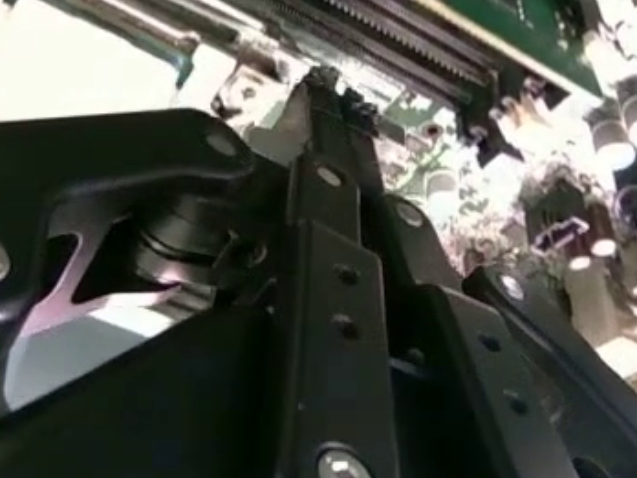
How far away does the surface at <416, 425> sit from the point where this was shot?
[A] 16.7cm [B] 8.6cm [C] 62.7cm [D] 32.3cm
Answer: B
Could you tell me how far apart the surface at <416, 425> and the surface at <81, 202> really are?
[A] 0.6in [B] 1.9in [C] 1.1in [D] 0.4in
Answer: B
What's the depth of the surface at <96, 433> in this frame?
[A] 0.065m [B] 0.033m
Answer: A
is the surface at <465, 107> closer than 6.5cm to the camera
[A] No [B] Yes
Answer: A
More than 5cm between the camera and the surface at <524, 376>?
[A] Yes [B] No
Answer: A
